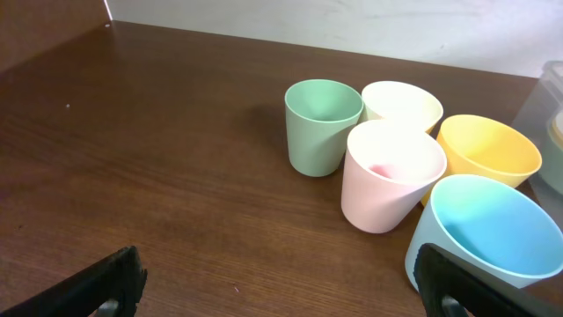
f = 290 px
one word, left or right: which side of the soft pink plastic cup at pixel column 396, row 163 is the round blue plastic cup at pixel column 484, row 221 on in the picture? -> right
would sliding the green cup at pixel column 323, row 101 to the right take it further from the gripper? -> yes
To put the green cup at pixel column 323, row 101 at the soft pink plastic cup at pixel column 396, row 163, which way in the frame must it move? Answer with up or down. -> down
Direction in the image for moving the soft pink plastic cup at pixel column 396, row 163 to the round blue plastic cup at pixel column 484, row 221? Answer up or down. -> down
